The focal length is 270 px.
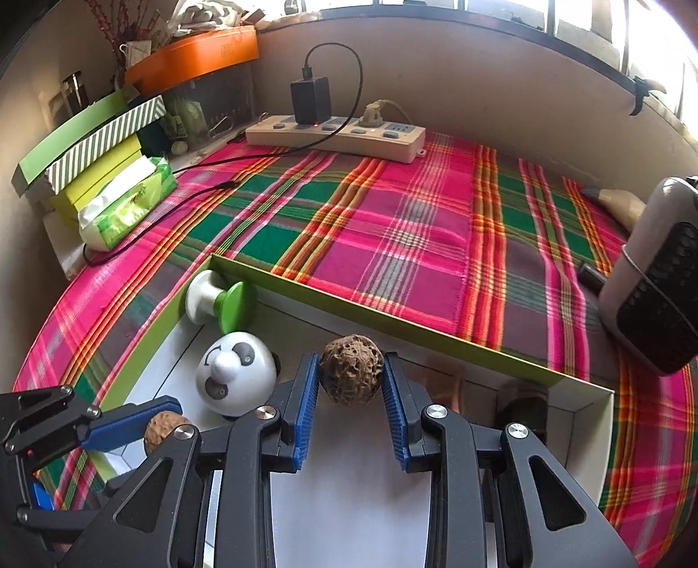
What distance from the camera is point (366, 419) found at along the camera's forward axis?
0.395 ft

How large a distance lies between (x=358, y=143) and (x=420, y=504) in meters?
0.332

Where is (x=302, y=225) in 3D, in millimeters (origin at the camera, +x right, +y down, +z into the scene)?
(-37, -47, 216)

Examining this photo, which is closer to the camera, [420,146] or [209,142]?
[420,146]

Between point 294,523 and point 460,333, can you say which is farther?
point 460,333

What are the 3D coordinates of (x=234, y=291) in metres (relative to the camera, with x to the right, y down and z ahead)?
(-0.059, 0.003, 0.133)

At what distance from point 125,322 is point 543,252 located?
1.155ft

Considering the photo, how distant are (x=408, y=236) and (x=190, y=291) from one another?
15.5cm

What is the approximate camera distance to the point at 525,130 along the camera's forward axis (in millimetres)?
301

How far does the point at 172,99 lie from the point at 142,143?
99 millimetres

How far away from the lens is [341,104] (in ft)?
1.342

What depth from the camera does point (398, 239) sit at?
0.657 feet

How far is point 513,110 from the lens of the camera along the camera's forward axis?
0.957ft

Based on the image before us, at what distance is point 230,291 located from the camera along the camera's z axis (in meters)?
0.132

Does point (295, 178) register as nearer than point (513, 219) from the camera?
No

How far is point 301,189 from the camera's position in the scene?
254 mm

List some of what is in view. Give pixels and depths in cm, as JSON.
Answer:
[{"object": "green-edged box lid", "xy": [393, 325], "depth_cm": 12.0}, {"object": "green-and-white spool", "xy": [216, 303], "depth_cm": 13.7}]

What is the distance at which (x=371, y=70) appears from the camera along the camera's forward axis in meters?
0.346
